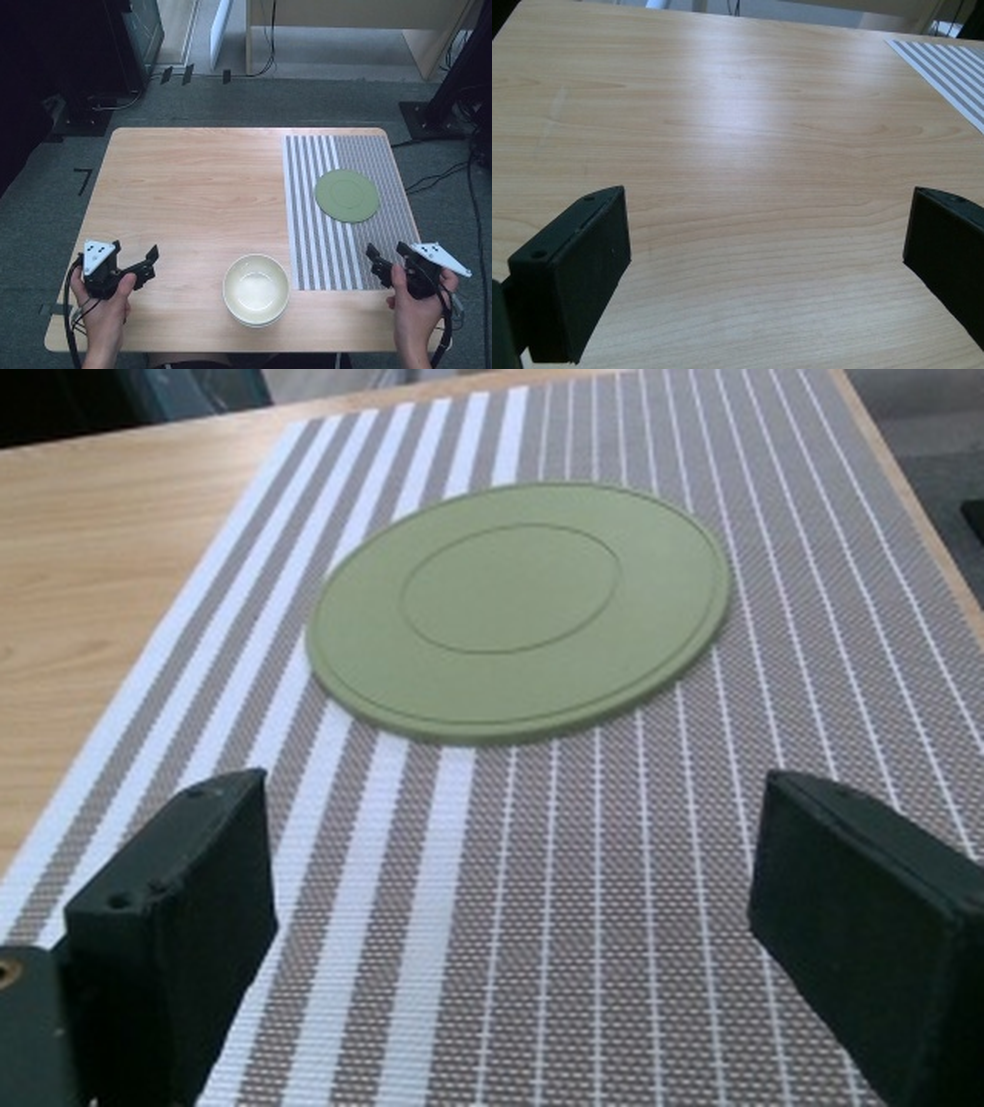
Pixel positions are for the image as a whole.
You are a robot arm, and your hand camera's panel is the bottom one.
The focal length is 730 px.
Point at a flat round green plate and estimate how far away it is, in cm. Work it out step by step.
Position in the image: (517, 628)
Endpoints: (310, 628), (728, 600)
Apparent size = √((728 - 310)² + (628 - 600)²) = 419 px
Physical size ≈ 15.5 cm
Distance = focal length · physical size / apparent size = 730 · 15.5 / 419 = 27.0 cm
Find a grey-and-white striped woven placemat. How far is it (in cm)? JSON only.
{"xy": [550, 924], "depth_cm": 18.5}
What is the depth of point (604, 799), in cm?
20.9
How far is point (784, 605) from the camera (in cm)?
25.0
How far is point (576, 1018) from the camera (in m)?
0.17
